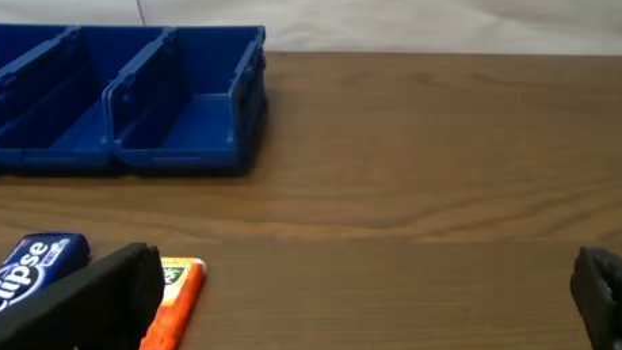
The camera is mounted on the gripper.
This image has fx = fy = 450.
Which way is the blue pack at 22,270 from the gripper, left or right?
Left
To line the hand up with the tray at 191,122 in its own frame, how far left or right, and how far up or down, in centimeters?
Left by 18.8 centimeters; down by 14.7 centimeters
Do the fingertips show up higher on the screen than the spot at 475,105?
No
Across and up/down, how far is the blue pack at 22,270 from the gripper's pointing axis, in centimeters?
Left by 21.1 centimeters; down by 13.4 centimeters
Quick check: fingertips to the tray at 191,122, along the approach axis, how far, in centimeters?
31.3 centimeters
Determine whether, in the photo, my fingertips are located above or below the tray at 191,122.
Below
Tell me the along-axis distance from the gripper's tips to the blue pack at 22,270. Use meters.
0.110 meters
